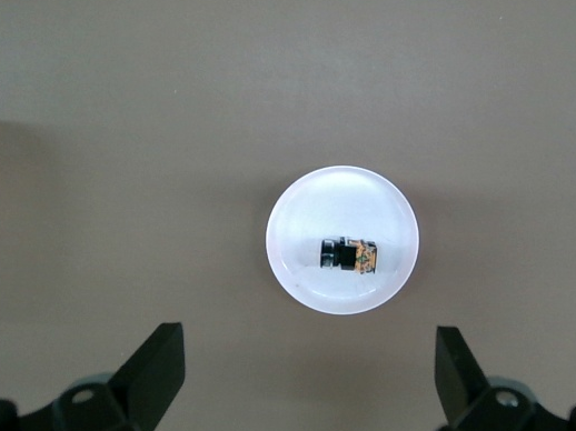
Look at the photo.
From the jaws, how far left or right is the orange switch seen at <351, 256>?
Answer:
right by 0.026 meters
How far is the orange switch seen at <351, 256> in front of your fingers, counting only the direction they point?
Answer:
0.340 meters
